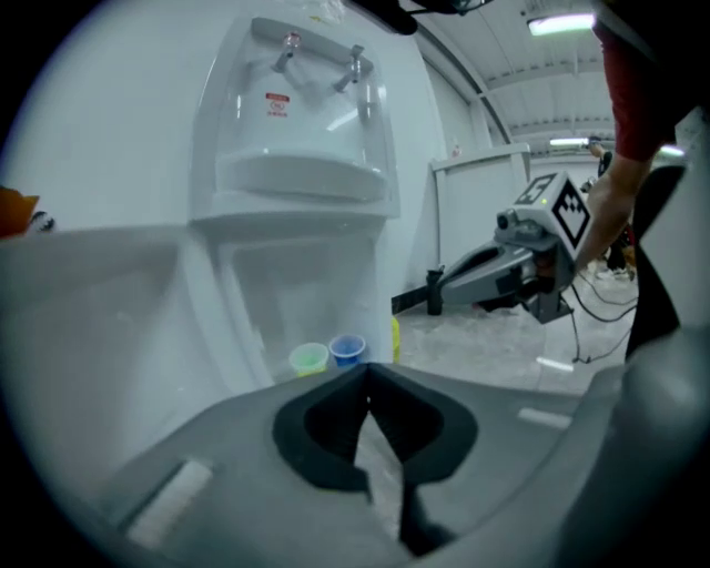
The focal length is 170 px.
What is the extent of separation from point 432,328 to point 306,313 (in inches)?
20.59

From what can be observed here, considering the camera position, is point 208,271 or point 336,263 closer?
point 208,271

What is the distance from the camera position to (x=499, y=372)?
0.362 meters

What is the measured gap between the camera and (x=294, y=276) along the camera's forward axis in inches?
15.06

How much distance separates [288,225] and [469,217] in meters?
1.001

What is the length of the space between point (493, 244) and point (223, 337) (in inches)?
13.01

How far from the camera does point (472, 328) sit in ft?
2.010

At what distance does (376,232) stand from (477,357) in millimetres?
497

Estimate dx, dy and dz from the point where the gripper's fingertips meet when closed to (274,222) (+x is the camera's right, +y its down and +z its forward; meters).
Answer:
(-0.115, -0.127, 0.077)

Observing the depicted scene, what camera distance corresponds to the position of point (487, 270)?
0.137 metres

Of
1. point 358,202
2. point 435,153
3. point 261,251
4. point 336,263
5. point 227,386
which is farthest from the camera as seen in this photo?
point 435,153

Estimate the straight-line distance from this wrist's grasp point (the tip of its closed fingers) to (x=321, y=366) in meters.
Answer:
0.223

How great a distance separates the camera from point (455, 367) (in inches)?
16.79

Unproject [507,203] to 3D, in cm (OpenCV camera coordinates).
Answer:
(77.5, -41.5, 67.0)

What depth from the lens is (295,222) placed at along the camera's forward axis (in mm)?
206

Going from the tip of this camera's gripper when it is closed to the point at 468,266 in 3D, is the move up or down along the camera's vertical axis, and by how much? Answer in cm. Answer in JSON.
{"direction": "up", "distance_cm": 7.1}

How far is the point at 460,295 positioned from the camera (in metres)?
0.157

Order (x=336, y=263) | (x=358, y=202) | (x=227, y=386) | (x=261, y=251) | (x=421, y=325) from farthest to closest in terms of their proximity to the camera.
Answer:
(x=421, y=325) → (x=336, y=263) → (x=261, y=251) → (x=358, y=202) → (x=227, y=386)

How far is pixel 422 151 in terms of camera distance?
32.61 inches

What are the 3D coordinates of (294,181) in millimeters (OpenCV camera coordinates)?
(-75, -114, 166)

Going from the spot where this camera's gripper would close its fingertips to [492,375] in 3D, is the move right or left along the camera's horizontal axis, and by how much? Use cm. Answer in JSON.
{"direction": "right", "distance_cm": 35.6}

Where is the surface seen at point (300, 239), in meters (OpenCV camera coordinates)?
(-0.088, -0.062, 0.230)

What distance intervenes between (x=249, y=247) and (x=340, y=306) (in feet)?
0.912

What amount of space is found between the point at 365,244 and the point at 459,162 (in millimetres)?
913

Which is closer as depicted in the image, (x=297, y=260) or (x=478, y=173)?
(x=297, y=260)

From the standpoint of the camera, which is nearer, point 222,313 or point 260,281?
point 222,313

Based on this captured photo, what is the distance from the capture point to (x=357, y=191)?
0.711 feet
